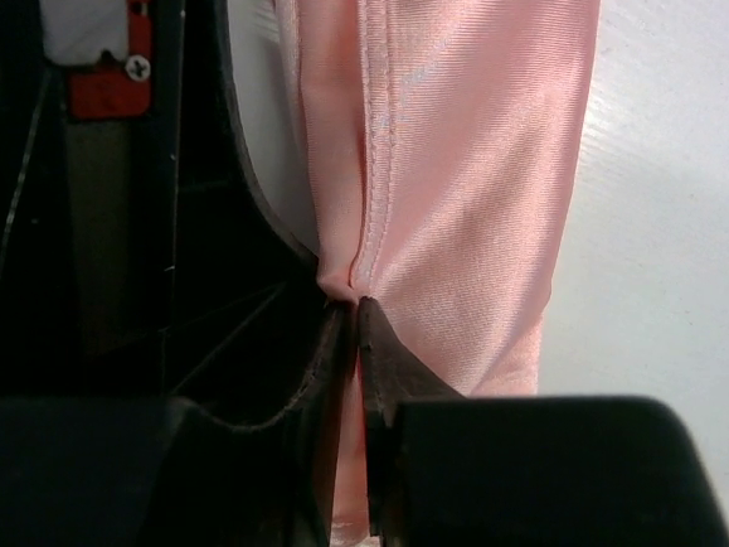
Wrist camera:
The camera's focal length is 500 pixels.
Operator: For the cloth seen at 438,56, what's the left/right correction for the gripper? Tell me briefly.
Robot: Approximately 0.024 m right.
Operator: How much approach distance remains between the fingertips and the cloth seen at 438,56? Tell me briefly.
Robot: The cloth seen at 438,56 is 0.045 m ahead.
